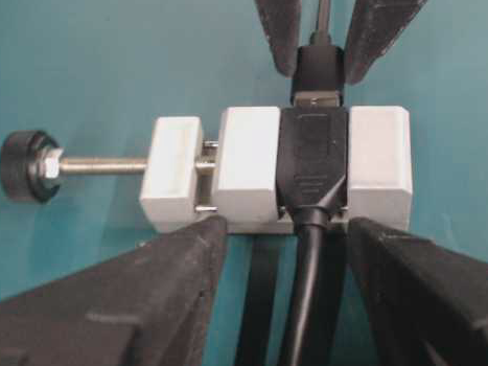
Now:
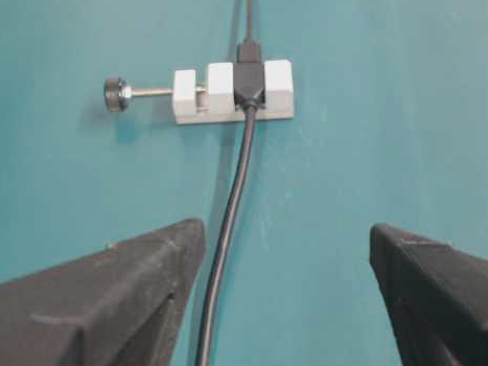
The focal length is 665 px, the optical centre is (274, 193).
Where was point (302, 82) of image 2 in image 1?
[421, 137]
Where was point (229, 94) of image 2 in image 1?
[266, 191]
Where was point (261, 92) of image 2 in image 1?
[339, 188]
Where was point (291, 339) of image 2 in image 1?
out of view
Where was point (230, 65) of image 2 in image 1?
[274, 113]
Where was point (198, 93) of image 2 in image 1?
[199, 174]
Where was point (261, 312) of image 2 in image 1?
out of view
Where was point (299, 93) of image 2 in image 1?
[415, 165]
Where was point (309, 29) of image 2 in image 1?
[434, 17]
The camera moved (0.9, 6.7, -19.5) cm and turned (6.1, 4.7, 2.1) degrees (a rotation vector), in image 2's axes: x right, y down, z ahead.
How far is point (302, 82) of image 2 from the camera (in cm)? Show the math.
Same point in image 1: (421, 137)
Lens distortion: small
Without the rotation = (421, 137) rotated by (-6.1, -4.7, -2.1) degrees = (363, 204)
Disparity in y = 204 - 82 = 122 px
Pixels from centre = 204 - 193 = 11 px
Depth = (focal length * move down - pixels from centre * move ahead) / disparity = (665 * 6.7 - 11 * (-19.5)) / 122 = (4455.5 - (-214.5)) / 122 = 4670 / 122 = 38.3 cm
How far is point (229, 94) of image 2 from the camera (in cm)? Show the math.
Same point in image 1: (266, 191)
Lens distortion: small
Without the rotation = (266, 191) rotated by (-6.1, -4.7, -2.1) degrees = (212, 264)
Disparity in y = 264 - 94 = 170 px
Pixels from centre = 264 - 193 = 71 px
Depth = (focal length * move down - pixels from centre * move ahead) / disparity = (665 * 6.7 - 71 * (-19.5)) / 170 = (4455.5 - (-1384.5)) / 170 = 5840 / 170 = 34.4 cm
